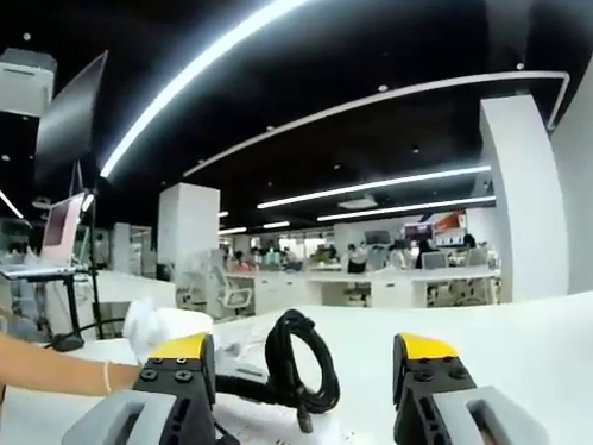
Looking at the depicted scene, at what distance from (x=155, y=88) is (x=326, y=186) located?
3.698m

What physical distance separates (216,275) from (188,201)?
5.793 ft

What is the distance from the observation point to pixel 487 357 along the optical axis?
33.7 cm

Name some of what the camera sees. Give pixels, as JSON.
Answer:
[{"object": "coiled cable", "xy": [301, 375]}]

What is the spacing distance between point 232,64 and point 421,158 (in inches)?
133.18

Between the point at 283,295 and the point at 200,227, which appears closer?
the point at 283,295

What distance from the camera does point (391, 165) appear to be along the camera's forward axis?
4.346 m

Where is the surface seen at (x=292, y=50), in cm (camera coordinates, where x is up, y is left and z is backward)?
(170.5, 4.8, -207.7)

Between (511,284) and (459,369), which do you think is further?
(511,284)

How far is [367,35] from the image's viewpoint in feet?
5.807

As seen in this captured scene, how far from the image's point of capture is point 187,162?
169.08 inches

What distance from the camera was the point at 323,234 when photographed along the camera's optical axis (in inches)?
196.41

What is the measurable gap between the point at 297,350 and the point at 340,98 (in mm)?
2894

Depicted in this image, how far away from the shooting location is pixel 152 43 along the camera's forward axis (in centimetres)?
171.3

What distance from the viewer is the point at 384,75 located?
2259 millimetres

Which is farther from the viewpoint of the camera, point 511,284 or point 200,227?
point 200,227

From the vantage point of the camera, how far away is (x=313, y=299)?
299.2cm

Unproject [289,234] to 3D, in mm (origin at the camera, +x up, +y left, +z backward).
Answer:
(-255, 147, -5160)
